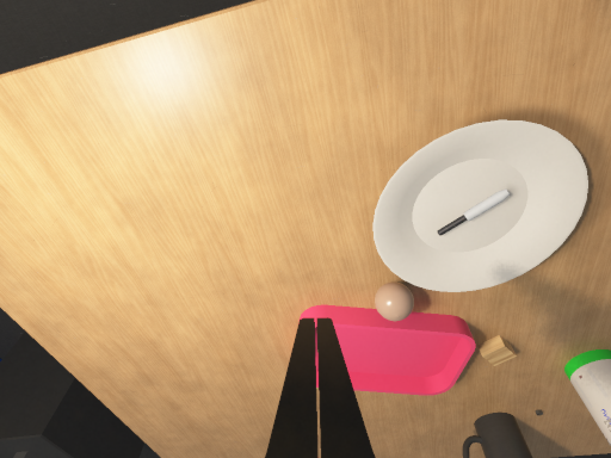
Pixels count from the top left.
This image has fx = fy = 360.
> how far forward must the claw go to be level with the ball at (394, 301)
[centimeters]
About 16.0 cm along the axis.
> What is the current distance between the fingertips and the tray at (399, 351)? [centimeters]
37.2 cm away.
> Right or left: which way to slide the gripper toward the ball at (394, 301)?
Right, I think.
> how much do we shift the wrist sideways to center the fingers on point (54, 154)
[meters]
Just about 0.234 m left.
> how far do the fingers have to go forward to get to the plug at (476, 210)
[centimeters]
About 18.3 cm.
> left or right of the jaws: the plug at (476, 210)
The plug at (476, 210)? right.
